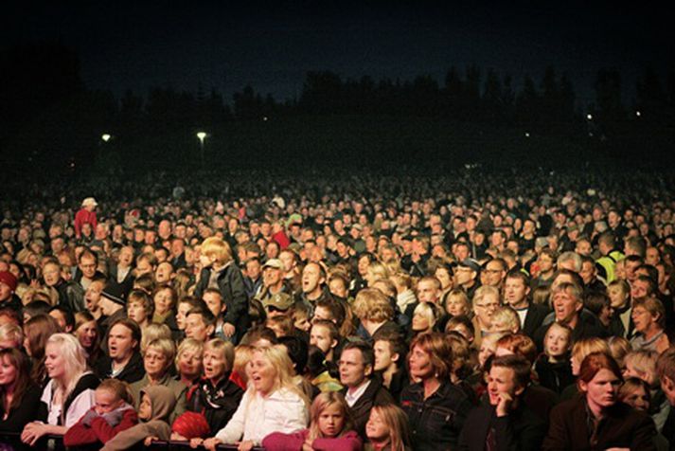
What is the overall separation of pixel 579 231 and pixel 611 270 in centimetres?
486

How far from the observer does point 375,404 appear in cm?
606

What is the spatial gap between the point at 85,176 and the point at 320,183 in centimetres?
1210

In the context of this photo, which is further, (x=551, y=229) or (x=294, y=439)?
(x=551, y=229)

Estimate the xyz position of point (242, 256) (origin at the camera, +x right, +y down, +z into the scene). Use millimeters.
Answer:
(-1448, 471, 13617)

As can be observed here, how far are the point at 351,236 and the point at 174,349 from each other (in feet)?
36.1

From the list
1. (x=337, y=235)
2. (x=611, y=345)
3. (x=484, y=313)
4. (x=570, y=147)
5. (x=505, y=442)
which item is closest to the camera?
(x=505, y=442)

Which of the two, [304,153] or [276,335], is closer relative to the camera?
[276,335]

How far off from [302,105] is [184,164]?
50.7 ft

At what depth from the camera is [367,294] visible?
8508mm

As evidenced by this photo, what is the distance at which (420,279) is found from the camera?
9.89 m

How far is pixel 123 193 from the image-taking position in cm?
3625

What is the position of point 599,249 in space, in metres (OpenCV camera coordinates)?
(4.02, 0.37, 13.66)

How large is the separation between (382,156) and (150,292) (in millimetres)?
44962

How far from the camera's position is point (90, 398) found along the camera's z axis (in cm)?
637

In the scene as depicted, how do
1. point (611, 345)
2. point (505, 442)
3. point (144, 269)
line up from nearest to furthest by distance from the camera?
1. point (505, 442)
2. point (611, 345)
3. point (144, 269)

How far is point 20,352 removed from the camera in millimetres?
6570

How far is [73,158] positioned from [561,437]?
142 feet

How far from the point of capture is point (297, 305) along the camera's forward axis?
962 centimetres

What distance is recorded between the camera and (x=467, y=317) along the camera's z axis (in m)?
7.96

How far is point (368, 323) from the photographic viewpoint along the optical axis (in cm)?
842

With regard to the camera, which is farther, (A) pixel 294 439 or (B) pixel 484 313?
(B) pixel 484 313

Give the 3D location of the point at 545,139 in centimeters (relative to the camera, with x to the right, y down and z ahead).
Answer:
(1218, -501, 5206)
